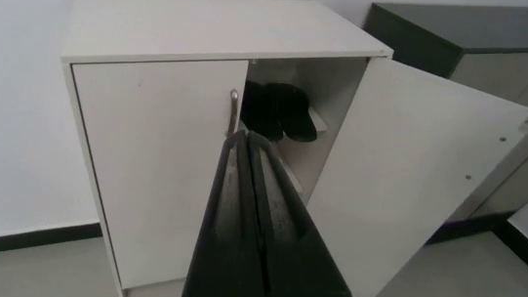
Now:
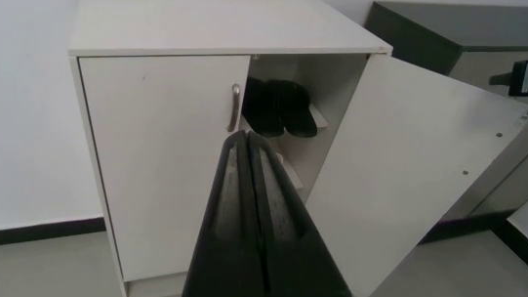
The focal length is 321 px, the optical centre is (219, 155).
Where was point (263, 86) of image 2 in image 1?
[261, 89]
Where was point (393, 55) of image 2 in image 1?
[394, 58]
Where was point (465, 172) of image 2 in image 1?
[467, 176]
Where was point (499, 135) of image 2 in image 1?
[502, 139]
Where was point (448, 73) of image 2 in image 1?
[449, 76]
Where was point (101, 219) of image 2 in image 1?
[98, 224]
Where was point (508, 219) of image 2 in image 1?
[509, 220]
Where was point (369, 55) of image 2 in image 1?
[369, 58]
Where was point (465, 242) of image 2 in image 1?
[465, 244]
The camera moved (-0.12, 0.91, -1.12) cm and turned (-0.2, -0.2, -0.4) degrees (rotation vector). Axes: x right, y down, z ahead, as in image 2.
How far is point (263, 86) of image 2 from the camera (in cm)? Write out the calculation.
Same point in image 1: (261, 89)
Lens distortion: small
Without the rotation = (261, 89) rotated by (0.2, 0.2, 0.4) degrees = (263, 88)
Disparity in y = 88 − 86 = 2 px, too small to triangulate
Depth by eye ≈ 77.5 cm
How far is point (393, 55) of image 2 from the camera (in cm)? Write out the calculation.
Same point in image 1: (394, 58)
Lens distortion: small
Without the rotation = (394, 58) rotated by (0.2, 0.2, 0.4) degrees = (396, 58)
Disparity in x = 396 − 393 = 3 px, too small to triangulate
Depth by eye ≈ 74.7 cm
